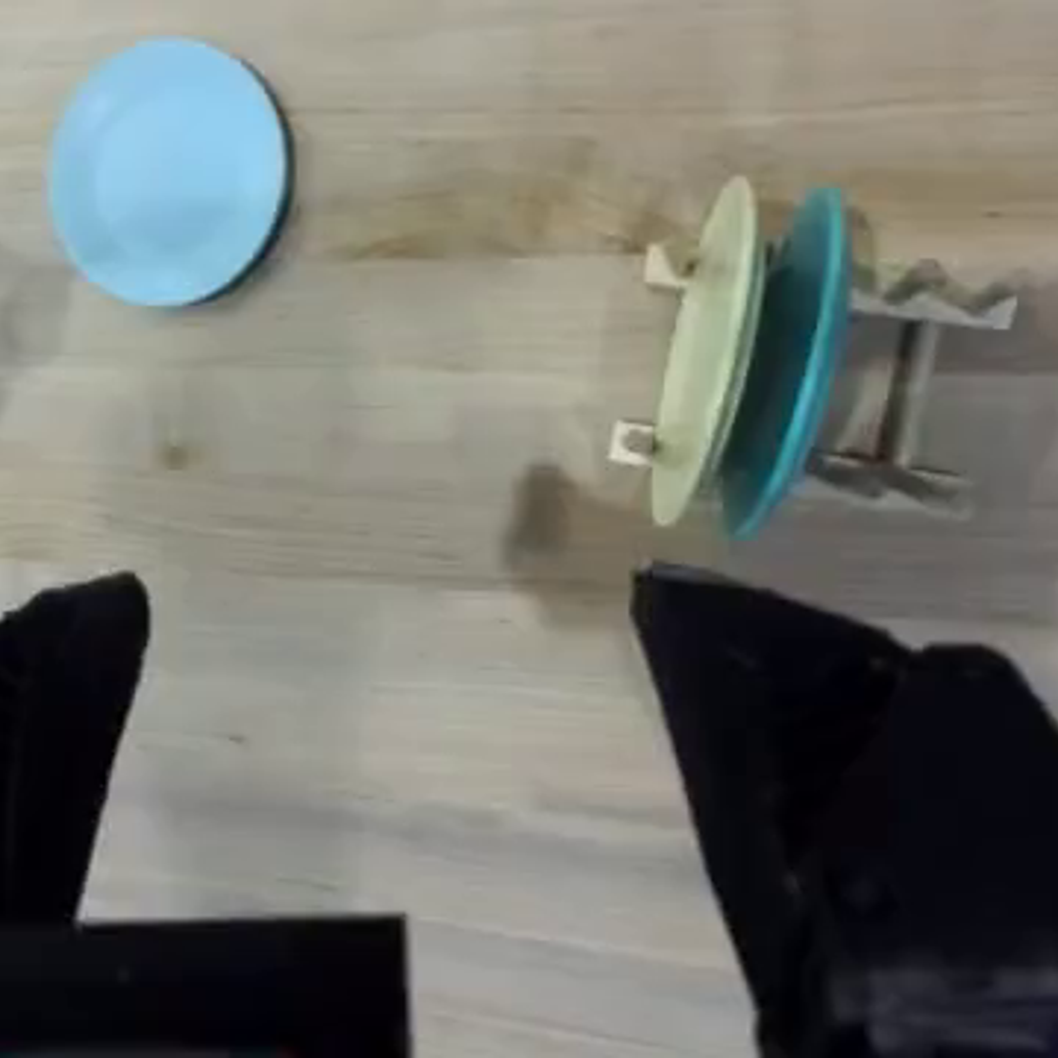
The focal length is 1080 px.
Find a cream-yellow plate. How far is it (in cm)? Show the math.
Position in the image: (715, 351)
Edge pixels: (663, 523), (752, 188)
Size in the image = sqrt((752 - 663)**2 + (523 - 188)**2) = 347 px
Actual size ~ 10.4 cm
Depth = focal length * actual size / size in the image = 1080 * 10.4 / 347 = 32.4 cm
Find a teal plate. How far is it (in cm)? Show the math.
Position in the image: (797, 362)
Edge pixels: (753, 529), (837, 193)
Size in the image = sqrt((837 - 753)**2 + (529 - 193)**2) = 346 px
Actual size ~ 9.9 cm
Depth = focal length * actual size / size in the image = 1080 * 9.9 / 346 = 30.9 cm
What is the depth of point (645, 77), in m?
0.413
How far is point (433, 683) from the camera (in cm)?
45.5
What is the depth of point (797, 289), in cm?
31.6
